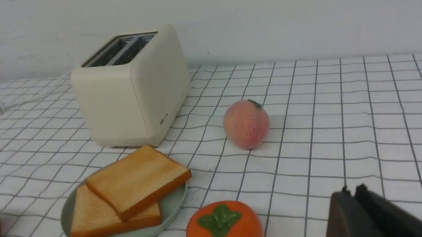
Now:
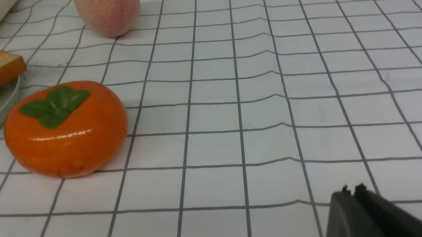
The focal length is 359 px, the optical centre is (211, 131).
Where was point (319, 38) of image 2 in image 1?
[421, 166]
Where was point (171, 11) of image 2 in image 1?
[292, 126]
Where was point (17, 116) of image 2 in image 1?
[196, 226]
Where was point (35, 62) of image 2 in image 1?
[193, 166]
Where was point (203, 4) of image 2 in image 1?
[319, 121]
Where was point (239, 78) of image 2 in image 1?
hidden
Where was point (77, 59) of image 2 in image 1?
[222, 166]
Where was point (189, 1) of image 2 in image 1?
[307, 117]
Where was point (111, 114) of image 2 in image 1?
[254, 231]
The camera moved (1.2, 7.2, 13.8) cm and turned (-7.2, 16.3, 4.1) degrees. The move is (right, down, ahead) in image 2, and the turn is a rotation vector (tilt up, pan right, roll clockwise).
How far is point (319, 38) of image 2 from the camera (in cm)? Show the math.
In image 1: (421, 166)
Lens distortion: small
Corrected for the turn = (421, 166) rotated by (7.2, -16.3, -4.1) degrees = (301, 109)
Parallax in y = 109 − 38 = 71 px
Pixels from centre = 109 − 131 = -22 px
Depth = (focal length × move down − pixels from centre × move ahead) ÷ parallax = (359 × 7.2 − (-22) × 13.8) ÷ 71 = (2584.8 − (-303.6)) ÷ 71 = 2888.4 ÷ 71 = 40.7 cm
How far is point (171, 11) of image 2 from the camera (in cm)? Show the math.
In image 1: (292, 126)
Lens distortion: small
Corrected for the turn = (292, 126) rotated by (7.2, -16.3, -4.1) degrees = (187, 79)
Parallax in y = 79 − 11 = 68 px
Pixels from centre = 79 − 131 = -52 px
Depth = (focal length × move down − pixels from centre × move ahead) ÷ parallax = (359 × 7.2 − (-52) × 13.8) ÷ 68 = (2584.8 − (-717.6)) ÷ 68 = 3302.4 ÷ 68 = 48.6 cm
